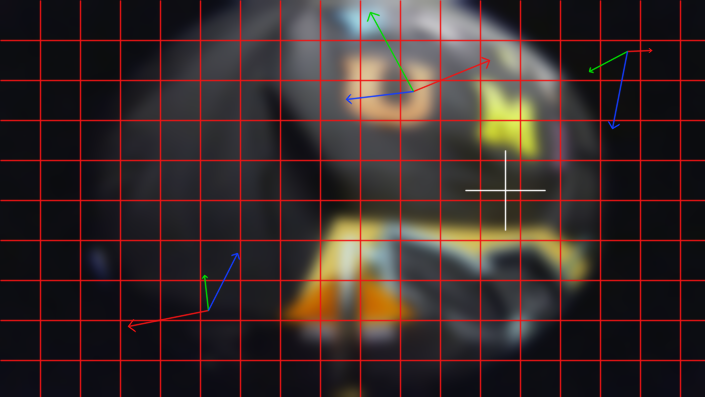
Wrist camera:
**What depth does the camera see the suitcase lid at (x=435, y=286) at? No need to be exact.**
~8 inches

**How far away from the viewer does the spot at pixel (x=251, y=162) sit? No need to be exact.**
~17 inches

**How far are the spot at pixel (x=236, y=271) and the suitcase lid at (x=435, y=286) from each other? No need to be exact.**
~21 inches

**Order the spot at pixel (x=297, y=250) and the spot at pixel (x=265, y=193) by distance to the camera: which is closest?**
the spot at pixel (x=265, y=193)

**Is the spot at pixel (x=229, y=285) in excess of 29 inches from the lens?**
no

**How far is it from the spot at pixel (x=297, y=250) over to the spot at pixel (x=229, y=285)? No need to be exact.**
~11 inches

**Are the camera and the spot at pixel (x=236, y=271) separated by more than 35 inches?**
no

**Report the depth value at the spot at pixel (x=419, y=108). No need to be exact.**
~17 inches

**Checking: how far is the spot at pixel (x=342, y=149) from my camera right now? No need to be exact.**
~19 inches

